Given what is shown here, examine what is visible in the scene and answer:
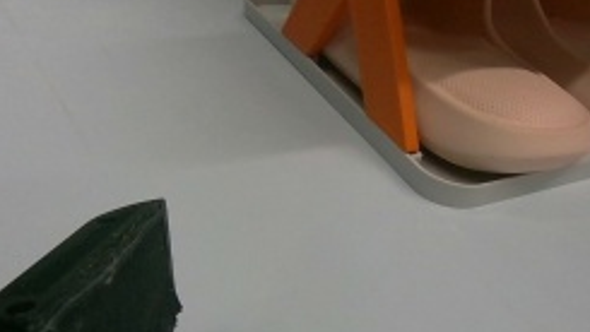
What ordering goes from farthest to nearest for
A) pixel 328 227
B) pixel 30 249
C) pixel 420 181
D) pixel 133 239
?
1. pixel 420 181
2. pixel 328 227
3. pixel 30 249
4. pixel 133 239

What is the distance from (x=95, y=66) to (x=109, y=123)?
0.210ft

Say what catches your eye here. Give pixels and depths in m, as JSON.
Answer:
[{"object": "pink slippers", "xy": [490, 78], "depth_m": 0.241}]

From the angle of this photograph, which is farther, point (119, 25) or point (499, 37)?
point (119, 25)

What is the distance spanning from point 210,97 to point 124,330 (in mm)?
214

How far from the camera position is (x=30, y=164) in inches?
8.87

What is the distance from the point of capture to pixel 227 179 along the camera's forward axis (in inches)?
8.98

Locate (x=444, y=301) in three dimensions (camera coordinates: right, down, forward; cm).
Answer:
(5.3, 4.8, 17.7)

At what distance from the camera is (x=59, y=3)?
1.231 feet

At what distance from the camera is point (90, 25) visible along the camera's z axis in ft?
1.148

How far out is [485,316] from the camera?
6.80 inches

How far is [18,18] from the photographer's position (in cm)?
35.0

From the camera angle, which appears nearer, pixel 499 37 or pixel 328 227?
pixel 328 227

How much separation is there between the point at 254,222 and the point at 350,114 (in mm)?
95

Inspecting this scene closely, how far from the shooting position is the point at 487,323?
17.0 centimetres

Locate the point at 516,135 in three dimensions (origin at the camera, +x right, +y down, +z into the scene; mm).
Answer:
(94, -13, 214)

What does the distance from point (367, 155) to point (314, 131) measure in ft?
0.103

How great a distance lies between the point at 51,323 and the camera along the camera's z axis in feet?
0.214
